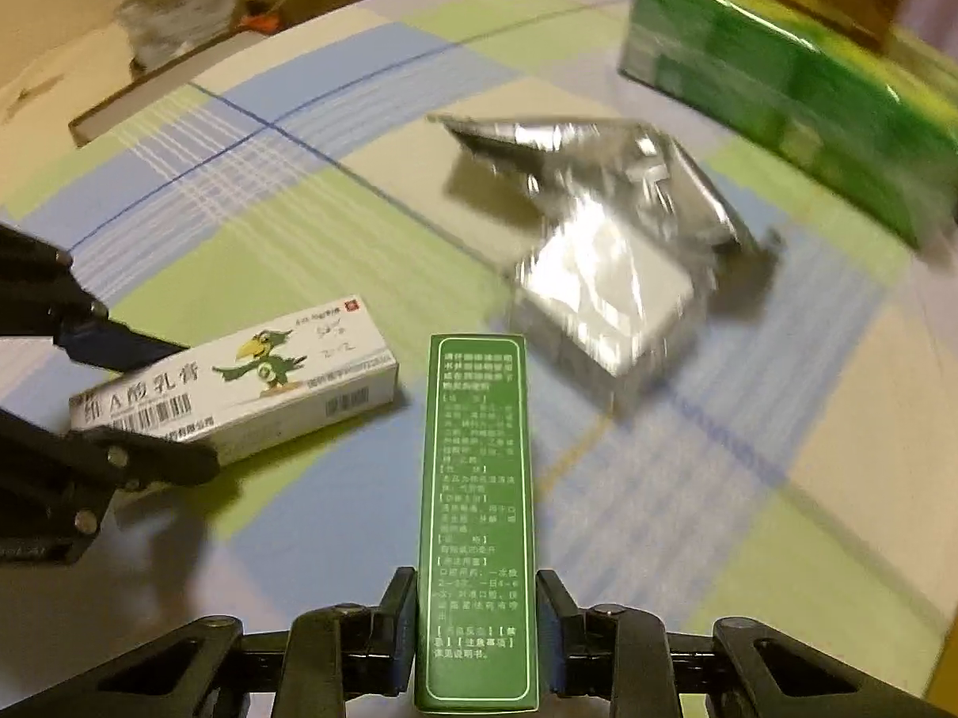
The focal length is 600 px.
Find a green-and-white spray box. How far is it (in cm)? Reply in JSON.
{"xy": [477, 505], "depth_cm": 12.5}
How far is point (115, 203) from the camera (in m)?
0.29
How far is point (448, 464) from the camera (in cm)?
12.9
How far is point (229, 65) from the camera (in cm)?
36.9
